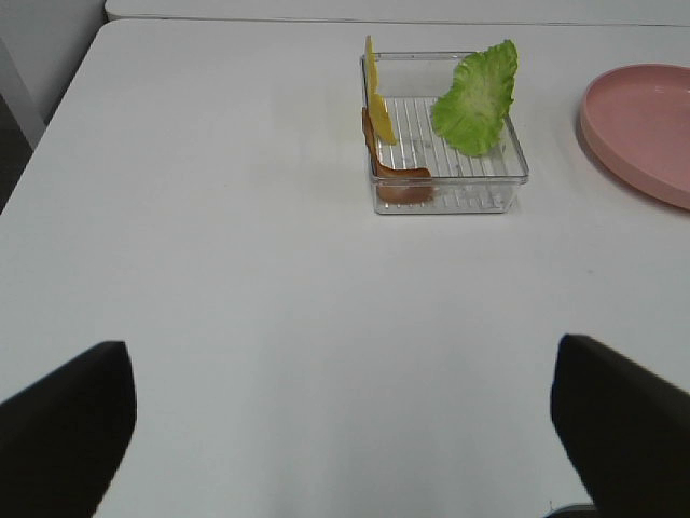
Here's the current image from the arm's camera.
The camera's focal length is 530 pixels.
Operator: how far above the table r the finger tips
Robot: 0.236 m
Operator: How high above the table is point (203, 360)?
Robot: 0.000 m
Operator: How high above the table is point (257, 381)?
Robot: 0.000 m
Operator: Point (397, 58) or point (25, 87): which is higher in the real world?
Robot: point (397, 58)
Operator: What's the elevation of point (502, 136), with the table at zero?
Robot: 0.029 m
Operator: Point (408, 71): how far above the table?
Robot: 0.028 m
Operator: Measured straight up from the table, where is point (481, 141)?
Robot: 0.021 m
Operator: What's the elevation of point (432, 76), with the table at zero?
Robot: 0.021 m
